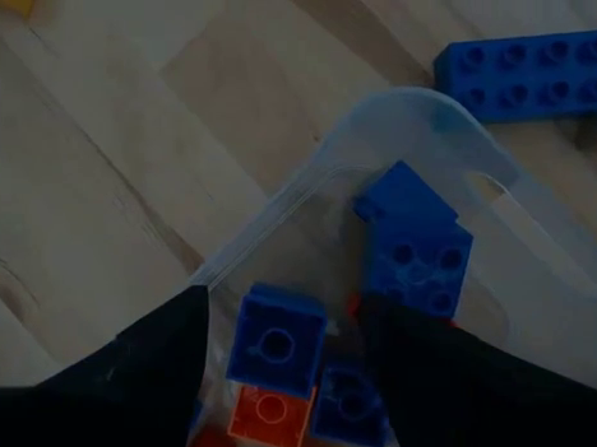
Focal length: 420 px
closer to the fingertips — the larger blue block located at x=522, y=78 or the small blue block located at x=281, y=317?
the small blue block
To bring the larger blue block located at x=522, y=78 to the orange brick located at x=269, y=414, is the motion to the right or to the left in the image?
left
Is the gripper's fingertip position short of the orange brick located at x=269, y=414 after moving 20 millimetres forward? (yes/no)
yes
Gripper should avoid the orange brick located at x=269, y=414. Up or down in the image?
up
